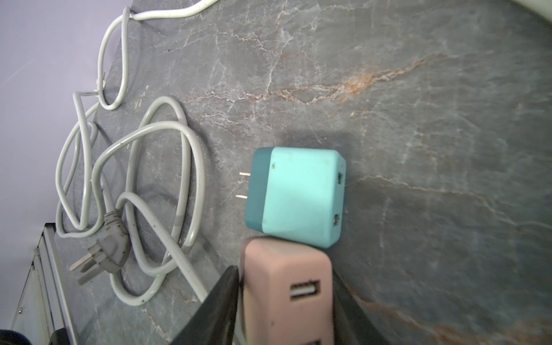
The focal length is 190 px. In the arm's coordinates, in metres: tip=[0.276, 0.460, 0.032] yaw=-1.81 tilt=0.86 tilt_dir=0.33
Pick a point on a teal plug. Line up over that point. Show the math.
Teal plug: at (294, 207)
Spot straight below the gripper: (276, 277)
Gap right in the image ≈ 0.014 m
Gap up in the image ≈ 0.031 m
Image right, in the arm's axes = (cos(yaw), sin(yaw)) = (cos(-1.81), sin(-1.81)) = (-0.237, -0.972)
Image up, in the arm's axes = (-sin(yaw), cos(yaw)) = (0.972, -0.237)
Move = gap right · image right + gap up · image up = 0.014 · (-0.237, -0.972) + 0.031 · (0.972, -0.237) = (0.027, -0.021) m
New position = tip + move = (0.276, 0.460) + (0.027, -0.021) = (0.303, 0.439) m
Distance to move = √(0.027² + (-0.021)²) = 0.034 m
Lined up to begin with (within 0.02 m)? 0.034 ≥ 0.02, so no
